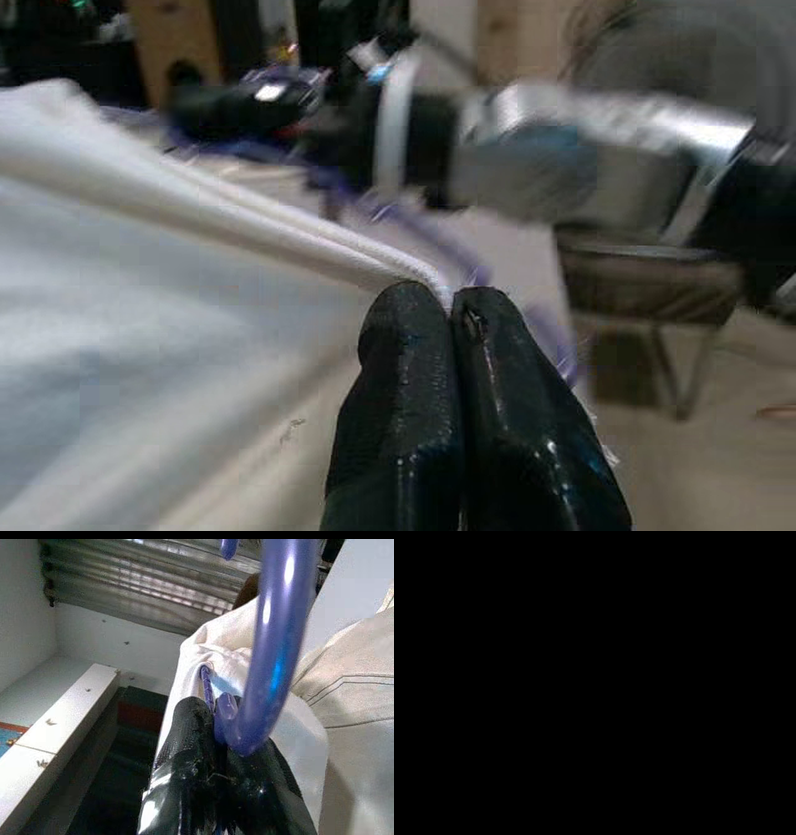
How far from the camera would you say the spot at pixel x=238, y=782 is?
6.2 cm
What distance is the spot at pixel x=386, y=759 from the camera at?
13.4 cm
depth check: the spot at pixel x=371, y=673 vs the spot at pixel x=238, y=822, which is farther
The spot at pixel x=371, y=673
